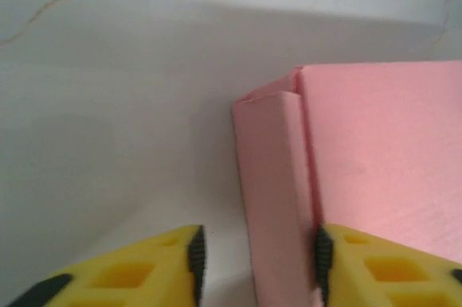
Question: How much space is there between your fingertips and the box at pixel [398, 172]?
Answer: 2.2 inches

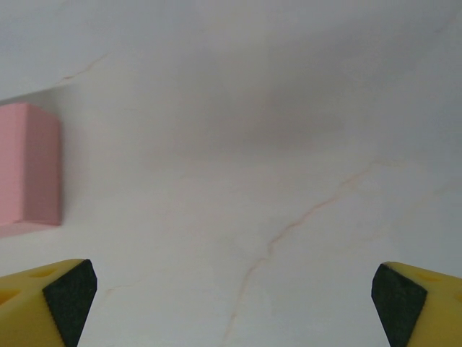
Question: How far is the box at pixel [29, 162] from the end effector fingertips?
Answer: 8.8 inches

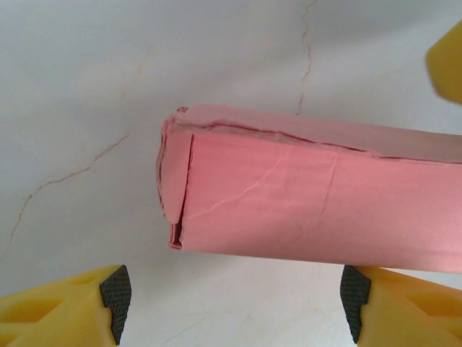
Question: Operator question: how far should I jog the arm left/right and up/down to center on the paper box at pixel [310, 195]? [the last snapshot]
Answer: 0.7 inches to the right, 1.4 inches up

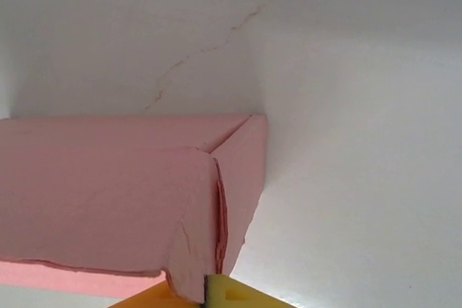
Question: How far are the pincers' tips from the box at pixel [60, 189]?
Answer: 1.8 inches

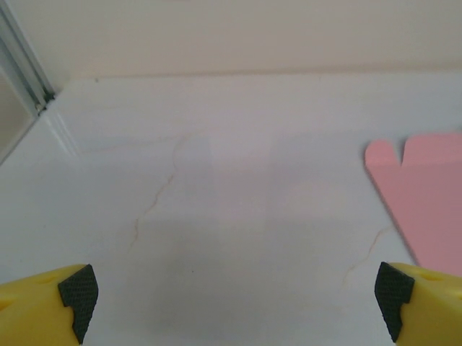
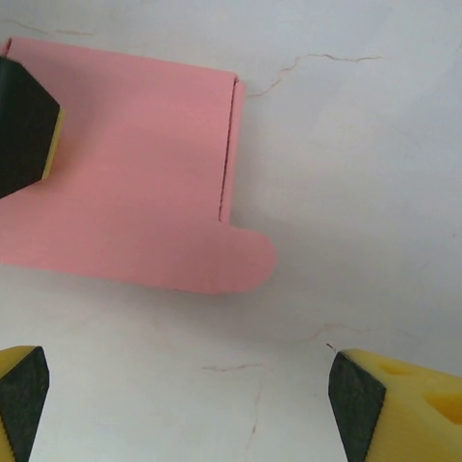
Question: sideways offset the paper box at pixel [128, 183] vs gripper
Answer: 1.3 inches to the left

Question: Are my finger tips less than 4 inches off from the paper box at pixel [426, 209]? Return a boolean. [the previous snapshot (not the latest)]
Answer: False

